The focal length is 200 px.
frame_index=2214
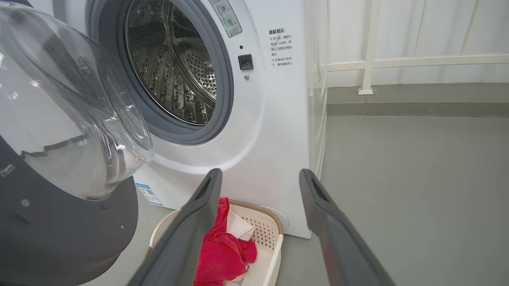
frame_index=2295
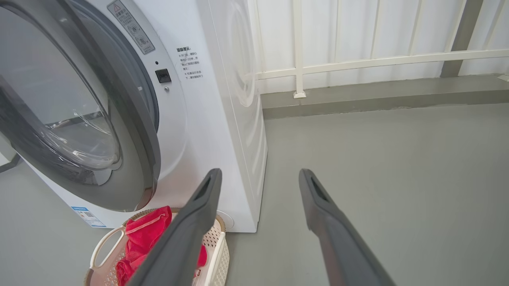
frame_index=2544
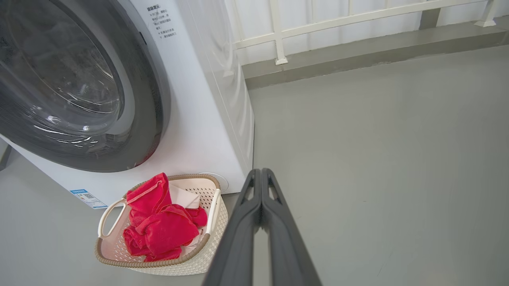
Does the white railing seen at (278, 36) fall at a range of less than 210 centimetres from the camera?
Yes.
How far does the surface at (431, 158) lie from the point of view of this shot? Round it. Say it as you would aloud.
Fifty-six centimetres.
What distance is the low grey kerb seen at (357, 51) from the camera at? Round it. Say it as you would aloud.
One hundred fourteen centimetres.
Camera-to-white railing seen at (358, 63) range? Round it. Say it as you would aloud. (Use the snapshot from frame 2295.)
One hundred ten centimetres.
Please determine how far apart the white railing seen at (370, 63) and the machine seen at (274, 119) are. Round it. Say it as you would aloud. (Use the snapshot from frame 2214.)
Ninety-three centimetres.
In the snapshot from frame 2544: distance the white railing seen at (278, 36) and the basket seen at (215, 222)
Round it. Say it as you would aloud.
One hundred eight centimetres.
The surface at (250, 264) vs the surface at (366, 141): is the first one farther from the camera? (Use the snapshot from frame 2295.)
No.
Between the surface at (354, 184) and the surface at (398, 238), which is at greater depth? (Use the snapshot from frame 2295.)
The surface at (354, 184).
